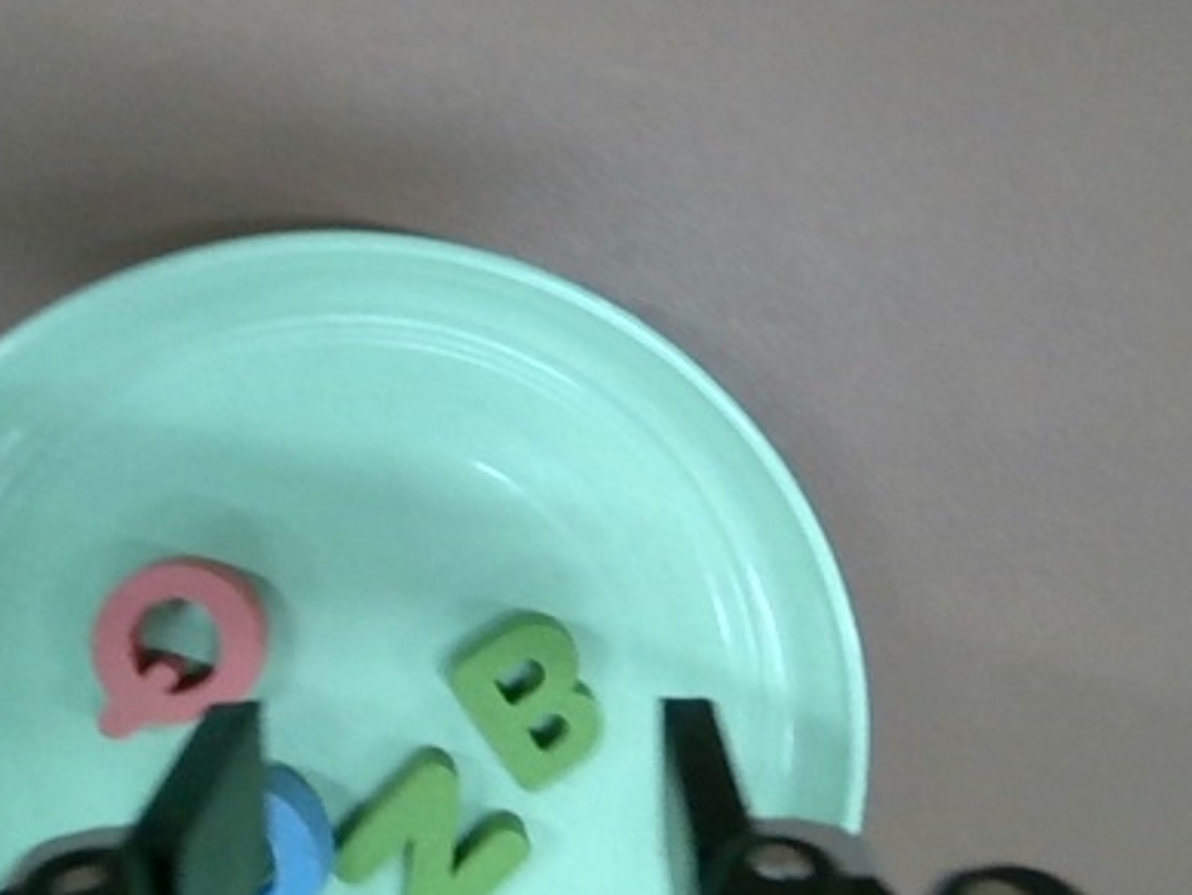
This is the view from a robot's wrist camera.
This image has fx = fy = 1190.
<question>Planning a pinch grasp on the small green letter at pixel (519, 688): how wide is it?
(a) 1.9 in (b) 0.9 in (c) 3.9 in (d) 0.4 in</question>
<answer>(b) 0.9 in</answer>
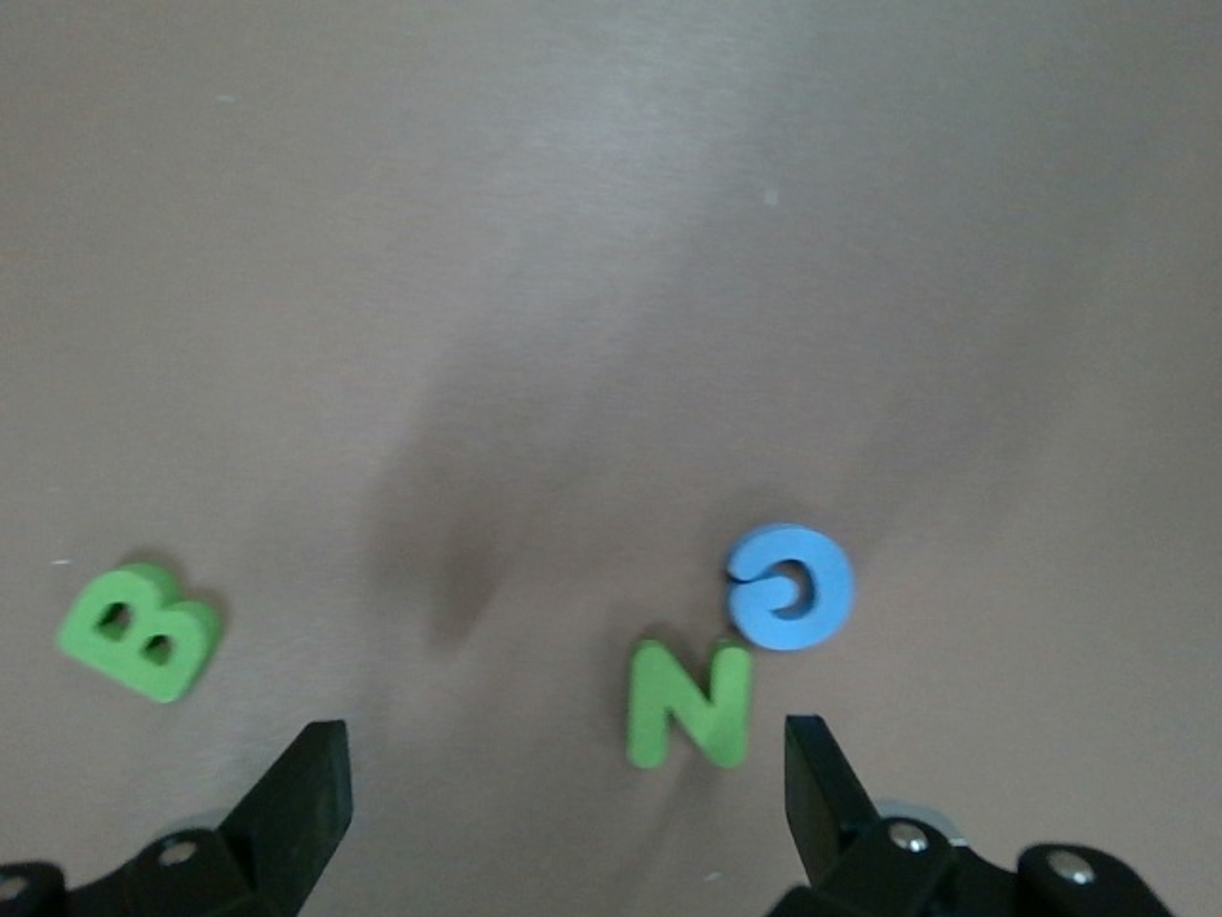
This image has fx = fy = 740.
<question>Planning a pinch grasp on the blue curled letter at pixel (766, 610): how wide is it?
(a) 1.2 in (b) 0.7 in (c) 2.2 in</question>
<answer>(a) 1.2 in</answer>
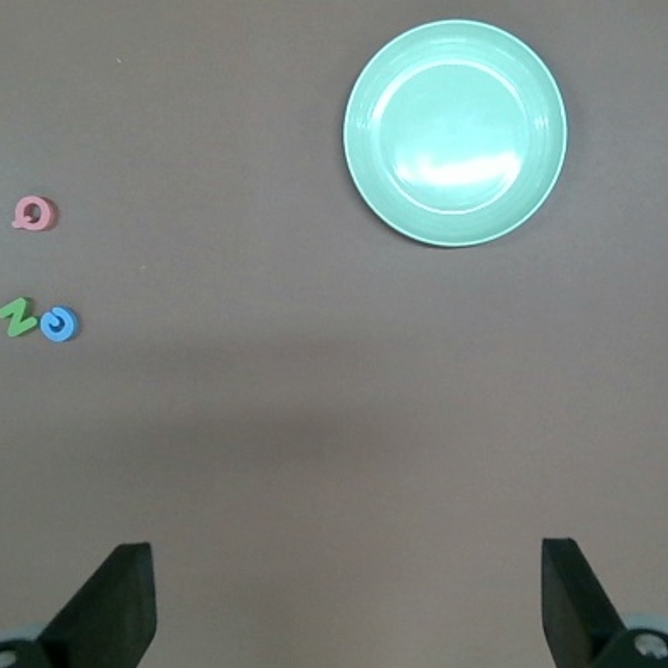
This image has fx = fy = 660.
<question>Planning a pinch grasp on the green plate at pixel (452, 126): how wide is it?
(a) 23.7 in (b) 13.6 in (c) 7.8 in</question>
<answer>(c) 7.8 in</answer>
